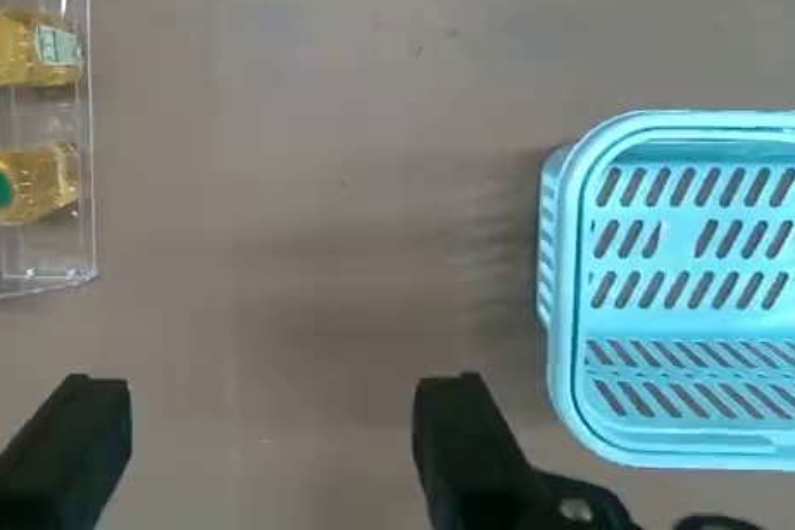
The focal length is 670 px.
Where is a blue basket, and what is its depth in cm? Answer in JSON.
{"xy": [702, 273], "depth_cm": 59.7}
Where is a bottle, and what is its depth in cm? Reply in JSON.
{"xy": [6, 187], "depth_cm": 49.8}
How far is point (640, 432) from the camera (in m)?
0.448
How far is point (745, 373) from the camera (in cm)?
52.5
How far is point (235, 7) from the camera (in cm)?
59.2
